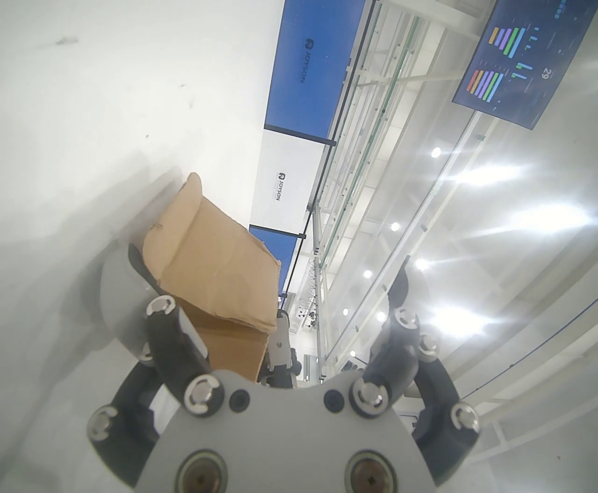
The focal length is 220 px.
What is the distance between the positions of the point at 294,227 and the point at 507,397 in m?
5.036

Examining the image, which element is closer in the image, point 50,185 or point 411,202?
point 50,185

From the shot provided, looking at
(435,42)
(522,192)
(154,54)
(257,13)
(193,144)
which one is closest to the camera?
(154,54)

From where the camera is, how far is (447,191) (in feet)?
13.994

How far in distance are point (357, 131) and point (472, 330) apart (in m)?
5.161

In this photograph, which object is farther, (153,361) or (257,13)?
(257,13)

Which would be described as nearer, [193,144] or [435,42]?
[193,144]

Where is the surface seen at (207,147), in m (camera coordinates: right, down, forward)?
(-0.069, -0.082, 0.182)

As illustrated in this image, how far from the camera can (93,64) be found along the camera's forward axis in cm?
6.4

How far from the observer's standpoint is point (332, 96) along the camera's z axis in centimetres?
249.6

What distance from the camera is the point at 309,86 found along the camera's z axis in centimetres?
246.8

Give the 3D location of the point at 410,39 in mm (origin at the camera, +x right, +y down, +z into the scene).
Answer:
(2167, -3735, 3753)

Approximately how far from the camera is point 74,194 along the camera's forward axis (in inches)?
2.78

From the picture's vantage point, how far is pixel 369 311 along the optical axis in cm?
618.9

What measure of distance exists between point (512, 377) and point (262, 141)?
514.3cm

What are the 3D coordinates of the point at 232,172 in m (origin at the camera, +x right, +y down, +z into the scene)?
(-0.076, -0.098, 0.294)

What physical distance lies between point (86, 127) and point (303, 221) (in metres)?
3.385

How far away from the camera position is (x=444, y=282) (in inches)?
185.94

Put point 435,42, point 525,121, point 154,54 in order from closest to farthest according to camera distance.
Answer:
point 154,54, point 525,121, point 435,42

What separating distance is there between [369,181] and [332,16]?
171.21 inches

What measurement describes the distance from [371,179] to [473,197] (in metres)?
2.456

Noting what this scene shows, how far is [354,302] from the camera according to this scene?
22.471ft

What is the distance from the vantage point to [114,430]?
0.205ft
